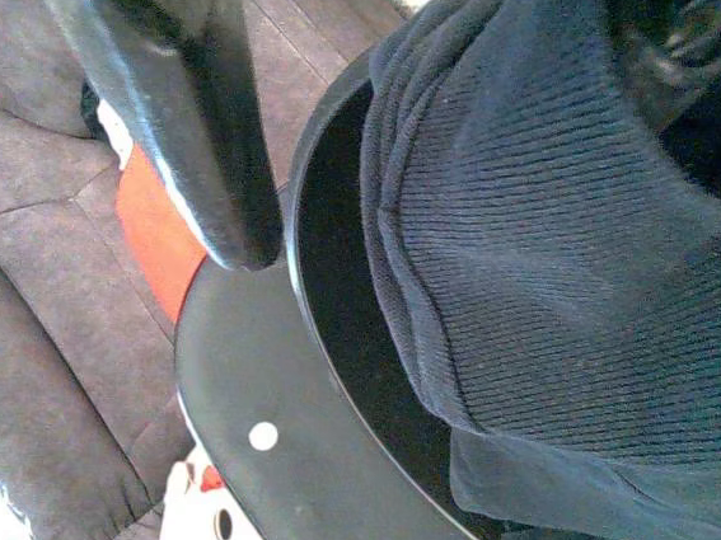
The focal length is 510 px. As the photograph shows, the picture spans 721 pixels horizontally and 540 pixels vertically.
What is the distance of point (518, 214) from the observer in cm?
6.6

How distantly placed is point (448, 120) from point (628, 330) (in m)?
0.04

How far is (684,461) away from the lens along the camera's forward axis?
7.1 centimetres

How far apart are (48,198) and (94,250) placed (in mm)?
126

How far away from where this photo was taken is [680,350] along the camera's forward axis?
7.2 cm

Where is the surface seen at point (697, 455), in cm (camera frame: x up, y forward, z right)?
(-2.7, 7.0, 4.8)

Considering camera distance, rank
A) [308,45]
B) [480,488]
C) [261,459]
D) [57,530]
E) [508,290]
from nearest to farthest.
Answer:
1. [508,290]
2. [480,488]
3. [261,459]
4. [308,45]
5. [57,530]

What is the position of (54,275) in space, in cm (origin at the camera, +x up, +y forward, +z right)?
(-0.9, 86.7, -53.3)

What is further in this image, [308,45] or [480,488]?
[308,45]

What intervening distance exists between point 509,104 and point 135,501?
946 mm

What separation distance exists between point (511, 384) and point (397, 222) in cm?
3.4

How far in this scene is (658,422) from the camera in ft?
0.24

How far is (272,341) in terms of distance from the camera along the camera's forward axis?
0.36 metres

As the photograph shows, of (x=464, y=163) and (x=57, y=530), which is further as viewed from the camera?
(x=57, y=530)

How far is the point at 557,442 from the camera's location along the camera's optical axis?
3.16 inches

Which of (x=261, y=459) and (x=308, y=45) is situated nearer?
(x=261, y=459)

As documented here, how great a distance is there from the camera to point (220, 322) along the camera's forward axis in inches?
14.93

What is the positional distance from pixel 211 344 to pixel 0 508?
2.452ft

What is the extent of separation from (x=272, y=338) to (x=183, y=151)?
30.8cm

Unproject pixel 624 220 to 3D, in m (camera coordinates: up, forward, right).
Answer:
(0.006, 0.061, 0.033)

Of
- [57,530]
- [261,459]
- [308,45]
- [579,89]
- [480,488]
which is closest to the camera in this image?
[579,89]

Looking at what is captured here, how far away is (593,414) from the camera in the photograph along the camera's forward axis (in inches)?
3.08

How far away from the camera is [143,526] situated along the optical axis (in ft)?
2.66
